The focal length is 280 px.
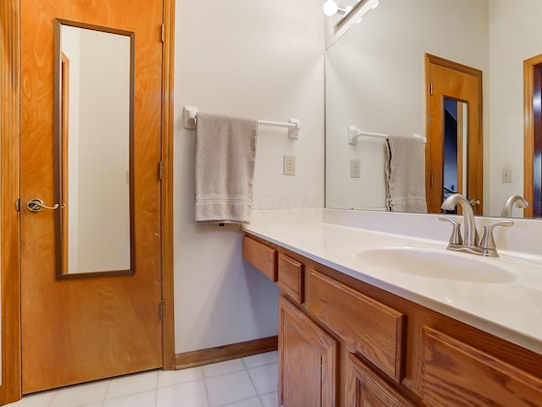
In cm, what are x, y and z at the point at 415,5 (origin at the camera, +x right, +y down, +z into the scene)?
(64, -88, 121)

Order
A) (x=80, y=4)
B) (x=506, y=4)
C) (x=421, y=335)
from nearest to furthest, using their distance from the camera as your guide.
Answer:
(x=421, y=335) → (x=506, y=4) → (x=80, y=4)

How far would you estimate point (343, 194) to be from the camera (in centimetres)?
161

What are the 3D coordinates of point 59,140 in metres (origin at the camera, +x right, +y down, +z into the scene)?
(-0.97, -0.29, 1.36)

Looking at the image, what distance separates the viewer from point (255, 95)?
1.60 m

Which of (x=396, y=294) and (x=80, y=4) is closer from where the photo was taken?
(x=396, y=294)

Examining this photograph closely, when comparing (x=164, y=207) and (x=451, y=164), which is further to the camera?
(x=164, y=207)

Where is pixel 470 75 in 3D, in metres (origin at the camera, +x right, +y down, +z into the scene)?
(0.70, -0.44, 0.95)

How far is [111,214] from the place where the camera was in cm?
143

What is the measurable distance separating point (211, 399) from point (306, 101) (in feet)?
5.36

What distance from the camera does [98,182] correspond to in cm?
141

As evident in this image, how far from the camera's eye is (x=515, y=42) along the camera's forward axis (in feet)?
2.69

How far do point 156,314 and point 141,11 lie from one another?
60.1 inches

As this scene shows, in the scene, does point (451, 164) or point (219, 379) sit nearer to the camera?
point (451, 164)

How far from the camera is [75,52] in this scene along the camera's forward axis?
4.51ft

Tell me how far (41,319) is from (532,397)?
5.67ft

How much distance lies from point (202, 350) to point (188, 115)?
4.09 ft

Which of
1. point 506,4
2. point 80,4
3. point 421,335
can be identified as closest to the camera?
point 421,335

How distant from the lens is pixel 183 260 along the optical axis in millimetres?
1505

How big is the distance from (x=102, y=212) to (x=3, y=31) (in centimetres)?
86

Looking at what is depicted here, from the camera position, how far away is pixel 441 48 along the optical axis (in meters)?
1.08

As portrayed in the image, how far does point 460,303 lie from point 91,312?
5.13 feet

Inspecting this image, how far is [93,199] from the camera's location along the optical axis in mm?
1414
